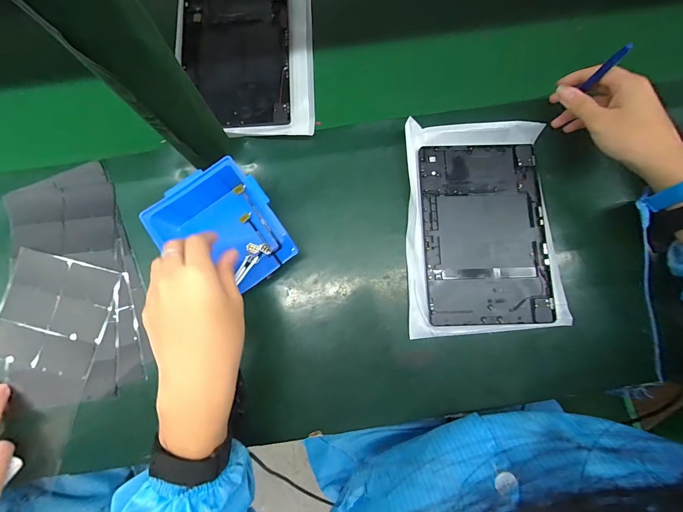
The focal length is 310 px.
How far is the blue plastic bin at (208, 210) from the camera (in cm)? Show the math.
Edges: (181, 181), (252, 288)
Physical span ≈ 15.1 cm
Apparent span = sqrt((252 - 181)^2 + (288 - 181)^2) = 128 px
Depth = focal length * physical span / apparent span = 310 * 15.1 / 128 = 36.6 cm
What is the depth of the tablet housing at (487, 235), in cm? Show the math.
Edges: (487, 145), (487, 324)
Physical span ≈ 23.6 cm
Apparent span = 324 - 145 = 179 px
Depth = focal length * physical span / apparent span = 310 * 23.6 / 179 = 40.9 cm
